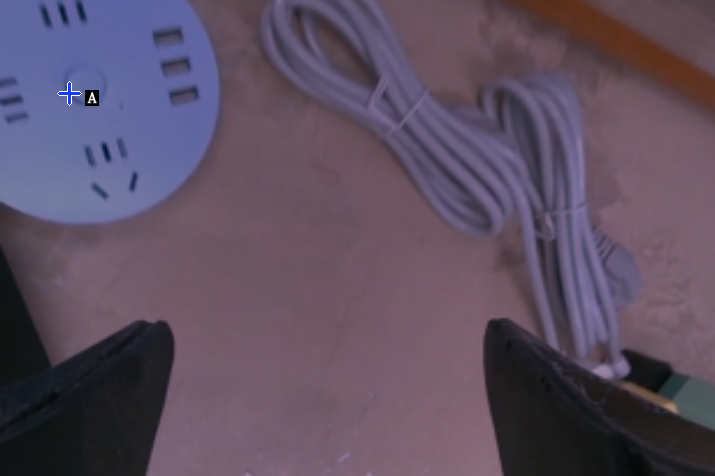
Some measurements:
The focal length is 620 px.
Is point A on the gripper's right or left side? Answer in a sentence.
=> For point A, it's left.
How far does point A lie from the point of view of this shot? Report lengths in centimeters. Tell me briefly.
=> Somewhere near 23.4 centimeters.
